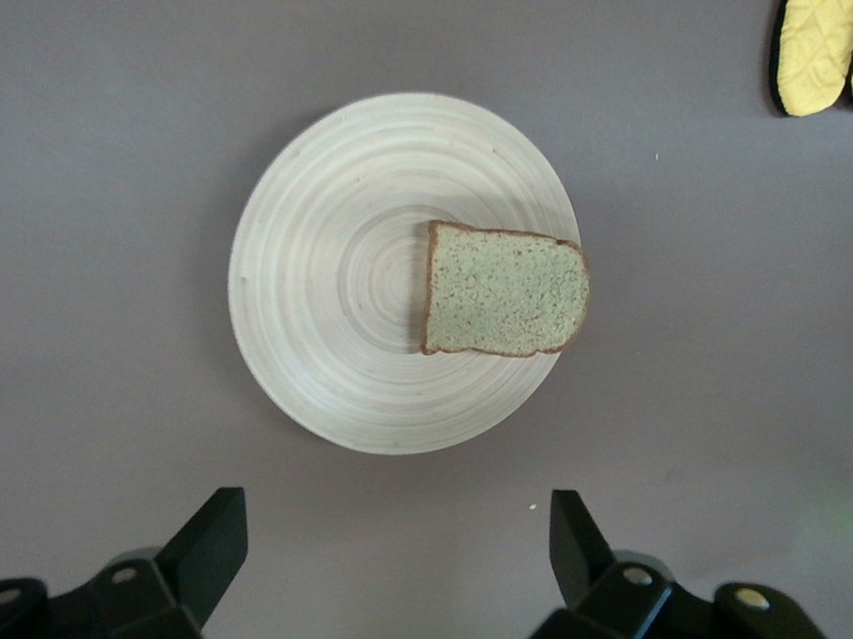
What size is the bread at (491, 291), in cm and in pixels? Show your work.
Actual size ≈ 14.3 cm
Edge pixels: (428, 287), (589, 298)
Size in pixels = √((589 - 428)² + (298 - 287)²) = 161 px
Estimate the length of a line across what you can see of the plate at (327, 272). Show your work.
Actual size ≈ 31.1 cm
Edge pixels: (367, 452), (433, 94)
Size in pixels = √((433 - 367)² + (452 - 94)²) = 364 px
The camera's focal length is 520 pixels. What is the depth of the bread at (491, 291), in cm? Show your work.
Distance = focal length · actual size / size in pixels = 520 · 14.3 / 161 = 46.2 cm
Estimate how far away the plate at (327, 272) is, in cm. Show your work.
Distance = focal length · actual size / size in pixels = 520 · 31.1 / 364 = 44.4 cm
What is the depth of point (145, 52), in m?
0.374
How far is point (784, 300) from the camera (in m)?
0.611
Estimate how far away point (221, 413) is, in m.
0.459
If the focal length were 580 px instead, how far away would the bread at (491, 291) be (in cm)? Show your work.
Distance = focal length · actual size / size in pixels = 580 · 14.3 / 161 = 51.5 cm
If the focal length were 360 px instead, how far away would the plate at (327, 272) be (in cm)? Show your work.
Distance = focal length · actual size / size in pixels = 360 · 31.1 / 364 = 30.8 cm
